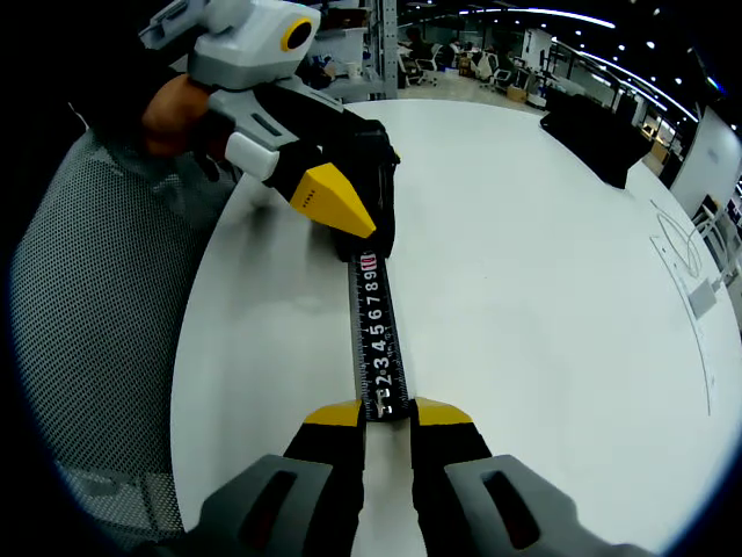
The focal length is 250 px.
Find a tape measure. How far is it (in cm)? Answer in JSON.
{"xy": [377, 354], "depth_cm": 12.8}
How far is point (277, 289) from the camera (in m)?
0.168
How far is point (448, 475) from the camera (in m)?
0.050
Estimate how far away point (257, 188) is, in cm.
24.6
